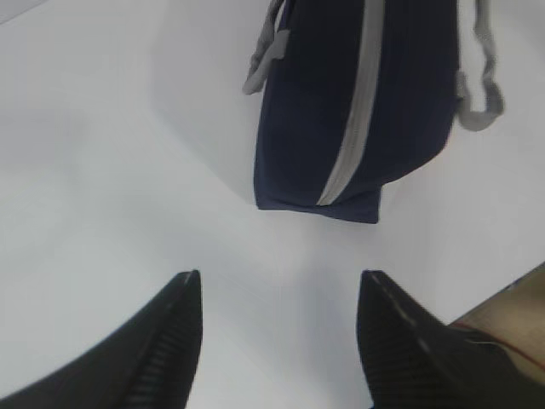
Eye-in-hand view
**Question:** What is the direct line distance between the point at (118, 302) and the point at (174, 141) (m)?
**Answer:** ~0.180 m

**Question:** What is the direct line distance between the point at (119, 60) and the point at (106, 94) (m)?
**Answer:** ~0.045 m

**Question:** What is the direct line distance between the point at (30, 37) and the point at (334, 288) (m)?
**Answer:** ~0.462 m

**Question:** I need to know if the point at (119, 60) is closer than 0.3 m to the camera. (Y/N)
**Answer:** N

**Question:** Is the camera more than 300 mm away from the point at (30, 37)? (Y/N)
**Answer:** Y

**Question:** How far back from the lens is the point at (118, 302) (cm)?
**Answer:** ~43.4 cm

